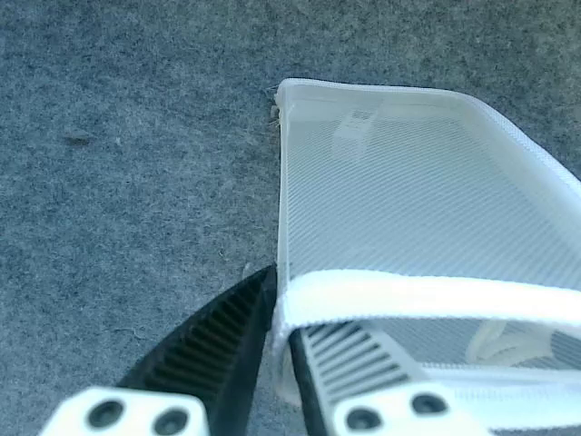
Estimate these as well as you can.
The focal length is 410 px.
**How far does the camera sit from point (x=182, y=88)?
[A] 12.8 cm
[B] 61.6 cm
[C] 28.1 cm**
C

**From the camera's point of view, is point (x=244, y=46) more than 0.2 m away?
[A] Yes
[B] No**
A

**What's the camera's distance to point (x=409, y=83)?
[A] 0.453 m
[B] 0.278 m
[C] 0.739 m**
B

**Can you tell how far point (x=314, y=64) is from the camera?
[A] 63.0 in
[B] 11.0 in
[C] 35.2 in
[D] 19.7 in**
B

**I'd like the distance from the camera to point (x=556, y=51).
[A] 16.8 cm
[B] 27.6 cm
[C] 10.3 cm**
B

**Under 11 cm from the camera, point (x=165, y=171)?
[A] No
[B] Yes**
A

